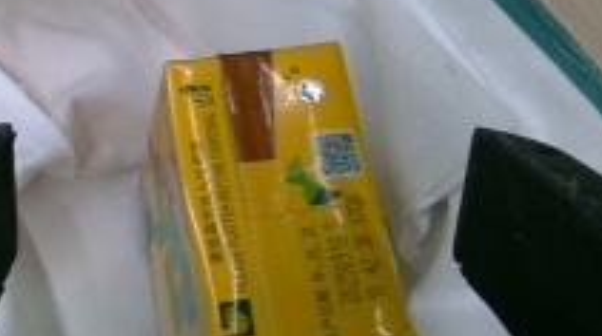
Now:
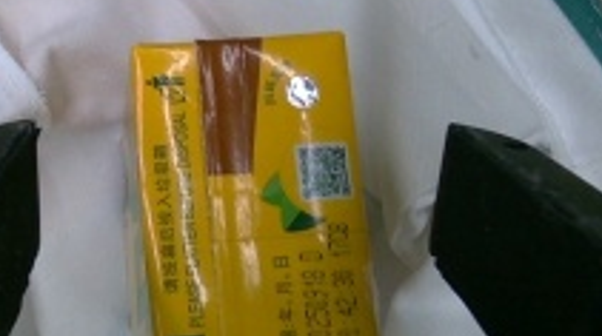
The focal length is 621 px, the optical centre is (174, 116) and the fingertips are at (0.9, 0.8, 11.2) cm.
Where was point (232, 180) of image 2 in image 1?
[259, 166]
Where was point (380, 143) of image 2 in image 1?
[380, 160]
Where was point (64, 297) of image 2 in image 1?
out of view
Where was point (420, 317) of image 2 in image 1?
[436, 317]
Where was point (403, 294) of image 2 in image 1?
[416, 296]
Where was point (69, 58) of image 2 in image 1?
[90, 107]
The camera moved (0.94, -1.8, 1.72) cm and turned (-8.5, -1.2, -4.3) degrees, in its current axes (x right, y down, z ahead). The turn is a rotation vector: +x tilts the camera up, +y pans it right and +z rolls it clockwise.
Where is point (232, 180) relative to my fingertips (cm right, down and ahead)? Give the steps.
Same point in image 1: (259, 166)
Lens distortion: small
Without the rotation = (259, 166) rotated by (8.5, 1.2, 4.3) degrees = (272, 81)
Parallax in y = 81 - 180 = -99 px
Pixels from centre = 81 - 116 = -35 px
Depth = (focal length * move down - pixels from centre * move ahead) / parallax = (621 * (-1.8) - (-35) * 1.72) / (-99) = (-1117.8 - (-60.2)) / (-99) = -1057.6 / (-99) = 10.7 cm
Right of the camera = (x - centre x) * depth / focal length = (232 - 174) * 10.7 / 621 = 1.0 cm
Down from the camera = (y - centre y) * depth / focal length = (180 - 116) * 10.7 / 621 = 1.1 cm
Offset = (right, down, depth) - fingertips = (1.0, 1.1, 10.7) - (0.9, 0.8, 11.2) = (0.1, 0.3, -0.5) cm
Between the fingers? yes
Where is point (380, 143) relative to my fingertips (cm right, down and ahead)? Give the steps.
Same point in image 1: (380, 160)
Lens distortion: small
Without the rotation = (380, 160) rotated by (8.5, 1.2, 4.3) degrees = (394, 84)
Parallax in y = 84 - 143 = -59 px
Pixels from centre = 84 - 116 = -32 px
Depth = (focal length * move down - pixels from centre * move ahead) / parallax = (621 * (-1.8) - (-32) * 1.72) / (-59) = (-1117.8 - (-55.04)) / (-59) = -1062.76 / (-59) = 18.0 cm
Right of the camera = (x - centre x) * depth / focal length = (380 - 174) * 18.0 / 621 = 6.0 cm
Down from the camera = (y - centre y) * depth / focal length = (143 - 116) * 18.0 / 621 = 0.8 cm
Offset = (right, down, depth) - fingertips = (6.0, 0.8, 18.0) - (0.9, 0.8, 11.2) = (5.1, 0.0, 6.8) cm
Between the fingers? no
